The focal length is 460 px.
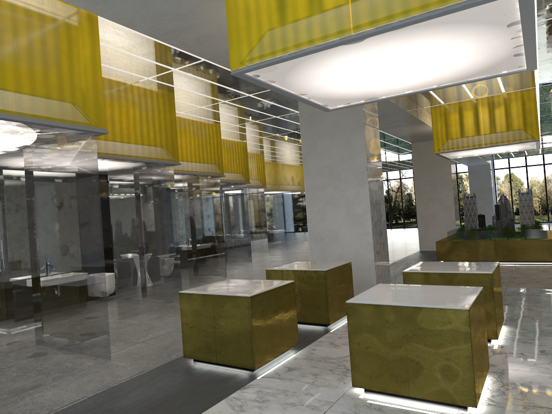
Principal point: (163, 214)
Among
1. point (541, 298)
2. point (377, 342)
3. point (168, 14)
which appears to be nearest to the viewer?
point (377, 342)

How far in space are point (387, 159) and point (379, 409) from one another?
33.9 m

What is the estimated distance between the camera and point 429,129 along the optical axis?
62.5 feet

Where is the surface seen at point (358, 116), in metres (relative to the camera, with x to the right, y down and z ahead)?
(4.79, -2.39, 11.32)

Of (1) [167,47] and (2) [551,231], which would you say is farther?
(2) [551,231]

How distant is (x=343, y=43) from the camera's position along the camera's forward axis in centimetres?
510

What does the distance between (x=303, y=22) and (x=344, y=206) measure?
723 centimetres

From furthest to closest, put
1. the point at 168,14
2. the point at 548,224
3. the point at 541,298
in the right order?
the point at 548,224 → the point at 541,298 → the point at 168,14

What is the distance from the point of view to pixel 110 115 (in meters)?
11.1

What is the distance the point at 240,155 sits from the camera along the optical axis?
72.3 feet

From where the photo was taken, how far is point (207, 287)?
7645 millimetres

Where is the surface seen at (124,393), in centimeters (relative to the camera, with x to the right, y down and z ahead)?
(-54, 243, 624)

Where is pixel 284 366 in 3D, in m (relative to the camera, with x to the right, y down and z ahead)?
(1.79, 2.29, 6.91)

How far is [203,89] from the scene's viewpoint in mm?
12890

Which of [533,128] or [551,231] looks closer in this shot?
[533,128]

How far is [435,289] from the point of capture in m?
6.11

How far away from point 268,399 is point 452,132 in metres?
15.4

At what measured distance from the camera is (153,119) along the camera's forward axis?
40.3 feet

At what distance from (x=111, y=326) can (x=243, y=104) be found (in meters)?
8.44

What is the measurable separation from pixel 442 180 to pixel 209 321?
20.0 m

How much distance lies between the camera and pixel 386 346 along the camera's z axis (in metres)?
5.41

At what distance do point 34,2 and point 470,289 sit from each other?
23.9 feet

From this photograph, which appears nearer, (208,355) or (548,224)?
(208,355)
